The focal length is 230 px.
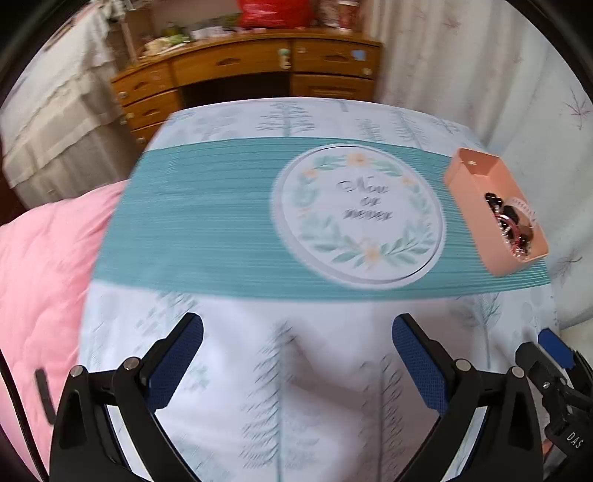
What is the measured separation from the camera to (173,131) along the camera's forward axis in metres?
0.323

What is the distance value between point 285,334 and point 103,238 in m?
0.265

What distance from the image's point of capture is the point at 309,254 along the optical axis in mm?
210

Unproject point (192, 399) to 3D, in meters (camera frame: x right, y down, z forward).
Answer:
(-0.087, 0.125, 0.148)

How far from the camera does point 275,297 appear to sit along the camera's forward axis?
0.191m

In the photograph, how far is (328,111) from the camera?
33.3cm

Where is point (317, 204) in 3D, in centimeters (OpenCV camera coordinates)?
(2.3, -5.0, 23.7)

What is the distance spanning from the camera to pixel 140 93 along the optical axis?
65.8 centimetres

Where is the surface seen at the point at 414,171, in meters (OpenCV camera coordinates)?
(0.162, -0.109, 0.266)

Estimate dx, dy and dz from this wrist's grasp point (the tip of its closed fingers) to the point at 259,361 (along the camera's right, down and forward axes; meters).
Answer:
(-0.029, 0.053, 0.036)

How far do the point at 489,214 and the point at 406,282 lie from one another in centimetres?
13.1

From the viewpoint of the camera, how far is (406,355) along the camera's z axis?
90 millimetres

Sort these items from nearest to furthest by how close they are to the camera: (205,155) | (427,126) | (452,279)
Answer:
(452,279) < (205,155) < (427,126)

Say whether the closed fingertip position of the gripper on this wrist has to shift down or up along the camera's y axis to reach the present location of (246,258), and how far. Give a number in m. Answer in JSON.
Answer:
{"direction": "up", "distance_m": 0.028}

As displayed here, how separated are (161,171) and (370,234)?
28.8cm

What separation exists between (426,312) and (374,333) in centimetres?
5.8

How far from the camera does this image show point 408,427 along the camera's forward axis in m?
0.133

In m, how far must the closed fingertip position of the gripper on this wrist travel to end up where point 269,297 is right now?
0.065

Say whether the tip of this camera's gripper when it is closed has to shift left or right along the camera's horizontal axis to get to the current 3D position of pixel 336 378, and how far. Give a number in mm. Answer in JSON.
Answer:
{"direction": "right", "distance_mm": 33}

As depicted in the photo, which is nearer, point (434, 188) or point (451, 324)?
point (451, 324)

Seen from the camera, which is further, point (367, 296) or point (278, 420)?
point (367, 296)

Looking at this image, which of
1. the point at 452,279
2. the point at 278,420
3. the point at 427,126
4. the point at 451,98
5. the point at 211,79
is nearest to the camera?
the point at 278,420

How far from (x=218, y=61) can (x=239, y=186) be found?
0.798 metres

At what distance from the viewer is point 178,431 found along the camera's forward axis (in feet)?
0.433

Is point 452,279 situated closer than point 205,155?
Yes

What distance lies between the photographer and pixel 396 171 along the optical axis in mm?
264

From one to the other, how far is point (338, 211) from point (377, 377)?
165 mm
